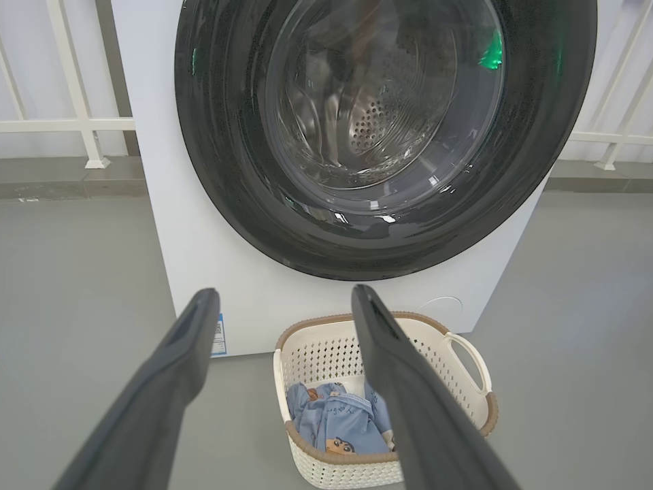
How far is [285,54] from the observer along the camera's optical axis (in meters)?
0.38

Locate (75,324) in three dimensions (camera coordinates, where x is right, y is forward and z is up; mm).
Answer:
(-511, 638, -164)

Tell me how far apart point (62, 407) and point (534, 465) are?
737mm

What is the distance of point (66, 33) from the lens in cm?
85.1

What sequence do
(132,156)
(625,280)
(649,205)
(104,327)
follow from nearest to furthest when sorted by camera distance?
1. (104,327)
2. (625,280)
3. (132,156)
4. (649,205)

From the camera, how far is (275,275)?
514 millimetres

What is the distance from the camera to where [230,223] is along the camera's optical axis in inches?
16.53

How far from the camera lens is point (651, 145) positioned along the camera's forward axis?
1.62 m

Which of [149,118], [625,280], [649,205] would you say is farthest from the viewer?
[649,205]

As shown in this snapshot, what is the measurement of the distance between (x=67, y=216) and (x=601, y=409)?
1.40 metres

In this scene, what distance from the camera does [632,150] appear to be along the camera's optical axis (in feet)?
5.37

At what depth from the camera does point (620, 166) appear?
64.12 inches

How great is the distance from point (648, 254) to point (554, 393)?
0.81m

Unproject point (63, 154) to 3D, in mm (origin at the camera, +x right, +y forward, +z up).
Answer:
(-985, 1155, 341)

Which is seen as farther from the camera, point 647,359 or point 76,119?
point 76,119

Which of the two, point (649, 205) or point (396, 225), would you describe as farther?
point (649, 205)

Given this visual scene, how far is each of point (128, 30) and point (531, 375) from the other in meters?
0.82

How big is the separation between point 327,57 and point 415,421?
42.6 centimetres

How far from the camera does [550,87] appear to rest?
412 millimetres

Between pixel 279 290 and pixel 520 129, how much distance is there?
1.305ft

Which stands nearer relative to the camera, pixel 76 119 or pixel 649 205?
pixel 76 119

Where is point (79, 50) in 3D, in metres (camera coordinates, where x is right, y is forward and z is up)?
(-0.748, 0.921, 0.591)

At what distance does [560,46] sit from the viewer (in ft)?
1.26
